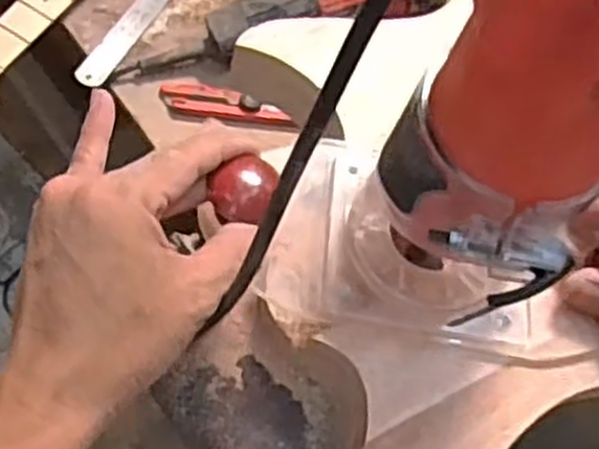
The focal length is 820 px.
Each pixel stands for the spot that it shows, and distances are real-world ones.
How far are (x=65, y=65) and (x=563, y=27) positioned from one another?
61.7 centimetres

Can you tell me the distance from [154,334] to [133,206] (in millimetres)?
50

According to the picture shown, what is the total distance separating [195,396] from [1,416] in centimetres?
11.4

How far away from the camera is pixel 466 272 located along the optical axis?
0.392 metres

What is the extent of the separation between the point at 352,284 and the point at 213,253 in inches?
2.77

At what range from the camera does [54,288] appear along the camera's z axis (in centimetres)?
31.2

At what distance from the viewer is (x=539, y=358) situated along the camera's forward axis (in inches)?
15.30

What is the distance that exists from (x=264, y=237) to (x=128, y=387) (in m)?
0.081

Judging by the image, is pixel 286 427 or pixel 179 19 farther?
pixel 179 19

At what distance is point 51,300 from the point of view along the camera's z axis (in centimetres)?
31.3

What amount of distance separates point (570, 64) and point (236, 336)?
234 millimetres

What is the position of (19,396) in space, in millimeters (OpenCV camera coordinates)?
(-108, 67, 310)

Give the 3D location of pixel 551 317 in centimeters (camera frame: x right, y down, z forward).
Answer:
(10.7, 4.0, 39.4)

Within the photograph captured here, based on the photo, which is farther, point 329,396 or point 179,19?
point 179,19

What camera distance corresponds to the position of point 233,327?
0.412m

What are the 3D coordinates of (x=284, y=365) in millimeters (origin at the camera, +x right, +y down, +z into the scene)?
(-9, 68, 410)

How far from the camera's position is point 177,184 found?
1.088 ft

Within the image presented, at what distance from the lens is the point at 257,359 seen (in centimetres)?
40.8

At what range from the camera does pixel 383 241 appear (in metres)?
0.385

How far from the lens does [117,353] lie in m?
0.314
